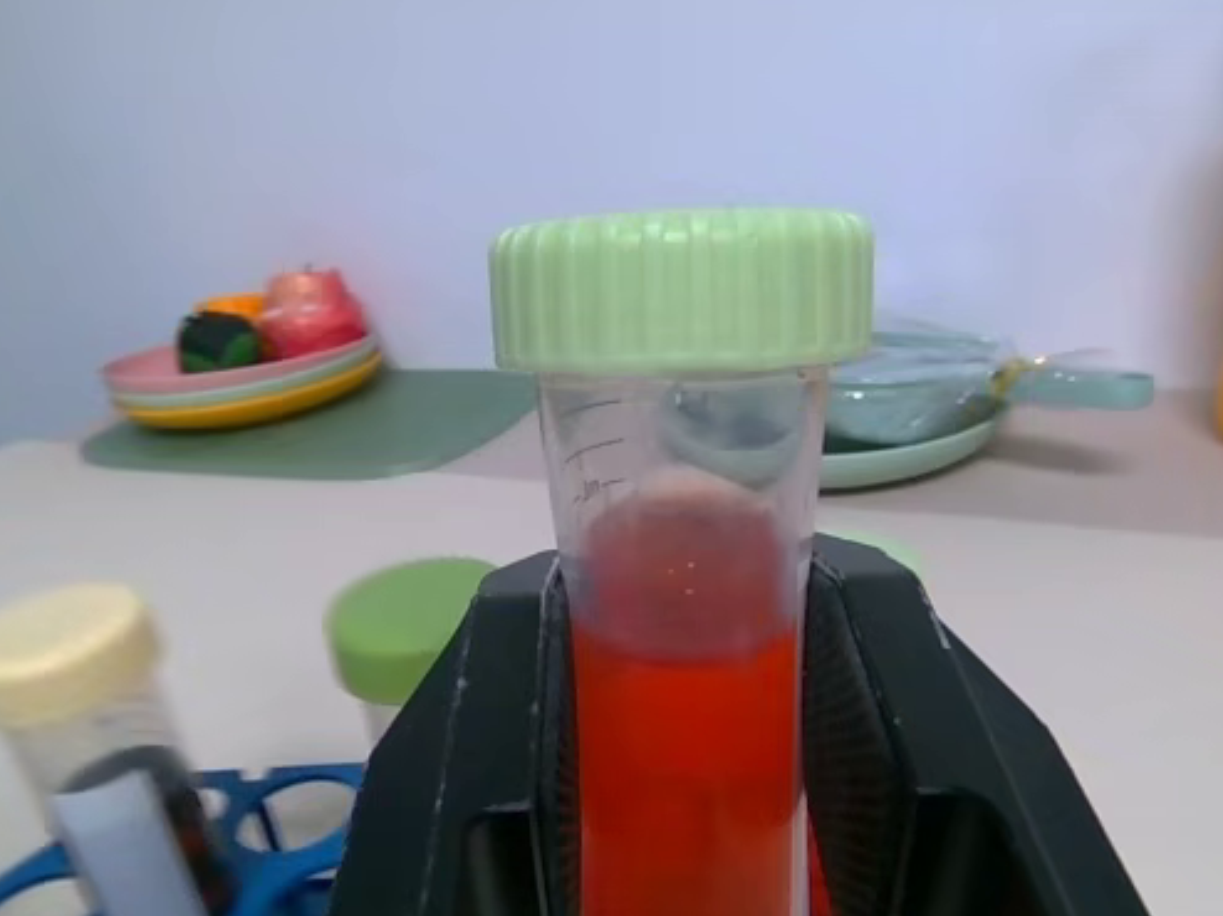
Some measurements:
How much jaw opening does the green cap at [662, 290] require?
11 mm
Who's farther from the camera here, the green cap at [662, 290] or the cream cap at [68, 649]?
[a] the cream cap
[b] the green cap
[a] the cream cap
Estimate the physical length of the green cap at [662, 290] from the picture.
30 mm
